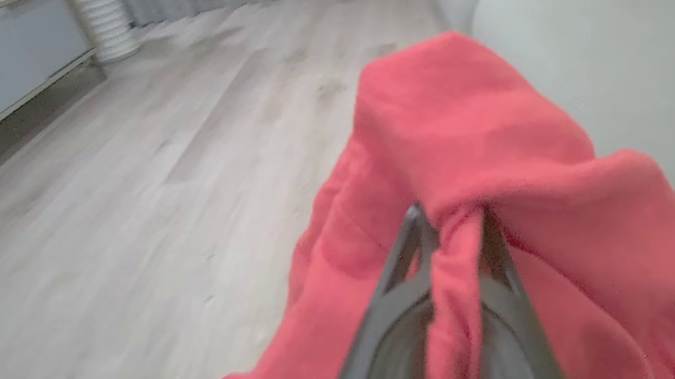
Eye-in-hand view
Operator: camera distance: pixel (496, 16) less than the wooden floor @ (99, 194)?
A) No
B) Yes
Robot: B)
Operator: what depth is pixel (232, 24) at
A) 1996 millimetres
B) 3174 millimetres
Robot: B)
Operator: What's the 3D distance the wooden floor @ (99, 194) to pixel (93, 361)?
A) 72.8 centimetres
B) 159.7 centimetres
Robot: A)
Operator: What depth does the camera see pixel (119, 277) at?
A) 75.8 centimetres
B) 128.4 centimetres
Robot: B)
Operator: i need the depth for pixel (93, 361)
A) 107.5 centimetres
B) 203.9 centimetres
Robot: A)
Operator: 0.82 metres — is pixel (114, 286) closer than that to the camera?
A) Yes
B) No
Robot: B)
